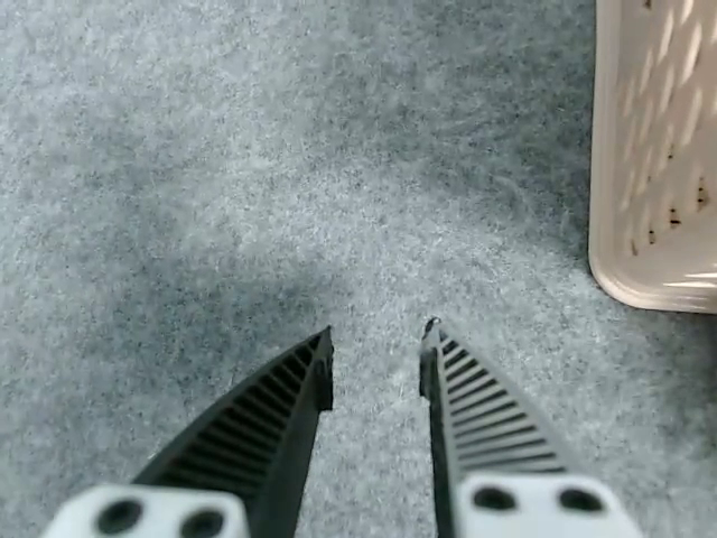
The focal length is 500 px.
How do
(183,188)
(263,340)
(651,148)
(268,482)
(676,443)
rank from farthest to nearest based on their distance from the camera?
(183,188) > (263,340) > (676,443) > (651,148) > (268,482)

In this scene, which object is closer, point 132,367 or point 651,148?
point 651,148

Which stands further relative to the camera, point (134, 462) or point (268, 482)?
point (134, 462)

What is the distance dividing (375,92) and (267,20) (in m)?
0.064

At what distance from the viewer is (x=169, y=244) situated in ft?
0.707

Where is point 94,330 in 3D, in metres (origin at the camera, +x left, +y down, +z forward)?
(0.112, 0.026, 0.215)

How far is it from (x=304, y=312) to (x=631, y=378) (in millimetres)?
118

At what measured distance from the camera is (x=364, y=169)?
0.204m

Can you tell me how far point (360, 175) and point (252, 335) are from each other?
77 millimetres

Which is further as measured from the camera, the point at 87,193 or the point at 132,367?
the point at 87,193

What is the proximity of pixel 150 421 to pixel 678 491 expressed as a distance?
0.624ft

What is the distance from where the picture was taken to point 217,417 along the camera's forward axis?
9.7 cm

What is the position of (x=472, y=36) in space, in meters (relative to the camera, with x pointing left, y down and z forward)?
(-0.046, -0.094, 0.206)

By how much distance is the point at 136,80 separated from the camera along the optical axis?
0.236 meters

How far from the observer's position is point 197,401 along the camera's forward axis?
0.657 ft

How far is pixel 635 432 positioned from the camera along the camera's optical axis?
16.7 centimetres

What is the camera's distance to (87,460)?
0.205 m

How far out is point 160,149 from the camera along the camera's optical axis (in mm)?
226

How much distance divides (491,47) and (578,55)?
0.033 meters

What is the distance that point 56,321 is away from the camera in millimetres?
220

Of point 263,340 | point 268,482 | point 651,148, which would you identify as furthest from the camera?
point 263,340

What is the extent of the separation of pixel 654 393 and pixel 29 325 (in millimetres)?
248

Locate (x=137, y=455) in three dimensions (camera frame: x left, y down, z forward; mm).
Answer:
(87, 74, 201)
